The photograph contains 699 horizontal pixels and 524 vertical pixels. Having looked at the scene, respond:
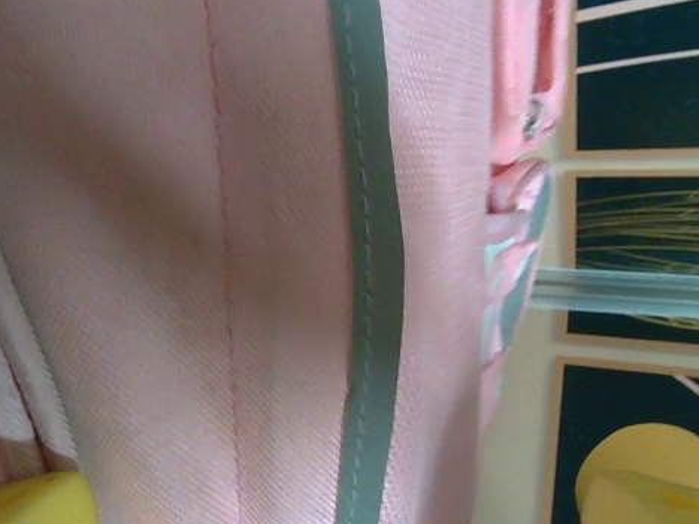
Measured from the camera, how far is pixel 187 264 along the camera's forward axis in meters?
0.101

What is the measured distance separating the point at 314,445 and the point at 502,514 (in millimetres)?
679

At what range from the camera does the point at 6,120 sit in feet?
0.258

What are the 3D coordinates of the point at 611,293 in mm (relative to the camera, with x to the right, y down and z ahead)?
(345, 42, 790)

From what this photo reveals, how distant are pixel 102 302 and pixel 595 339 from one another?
2.587 ft

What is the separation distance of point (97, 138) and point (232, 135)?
24 millimetres

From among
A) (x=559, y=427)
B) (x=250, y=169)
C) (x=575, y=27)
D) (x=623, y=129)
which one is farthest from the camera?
(x=559, y=427)

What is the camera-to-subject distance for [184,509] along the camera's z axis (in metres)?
0.104

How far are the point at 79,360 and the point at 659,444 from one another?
77.0cm

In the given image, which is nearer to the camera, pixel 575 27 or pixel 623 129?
pixel 575 27

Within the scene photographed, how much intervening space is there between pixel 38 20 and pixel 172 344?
5.3 centimetres

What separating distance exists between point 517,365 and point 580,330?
94 mm

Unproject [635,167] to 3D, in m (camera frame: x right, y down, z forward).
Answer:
(0.281, -0.092, 0.594)

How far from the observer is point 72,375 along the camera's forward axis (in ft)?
0.289

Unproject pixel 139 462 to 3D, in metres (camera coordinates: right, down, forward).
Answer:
(-0.036, 0.034, 0.097)

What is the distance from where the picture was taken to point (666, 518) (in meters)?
0.074

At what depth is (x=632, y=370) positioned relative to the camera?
0.753 meters

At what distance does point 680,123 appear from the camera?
53.0 cm

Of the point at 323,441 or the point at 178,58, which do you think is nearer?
the point at 178,58

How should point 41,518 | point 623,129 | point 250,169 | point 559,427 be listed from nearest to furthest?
point 41,518 < point 250,169 < point 623,129 < point 559,427

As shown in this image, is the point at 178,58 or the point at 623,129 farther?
the point at 623,129

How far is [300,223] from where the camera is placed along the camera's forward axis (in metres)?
0.114

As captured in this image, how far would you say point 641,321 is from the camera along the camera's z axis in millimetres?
777
